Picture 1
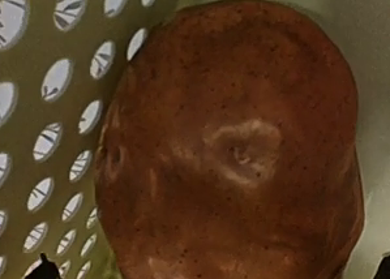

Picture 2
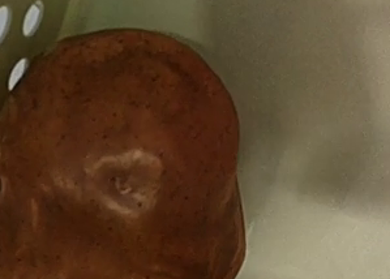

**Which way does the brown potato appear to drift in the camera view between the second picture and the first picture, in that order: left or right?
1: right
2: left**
1

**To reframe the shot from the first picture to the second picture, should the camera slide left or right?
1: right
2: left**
1

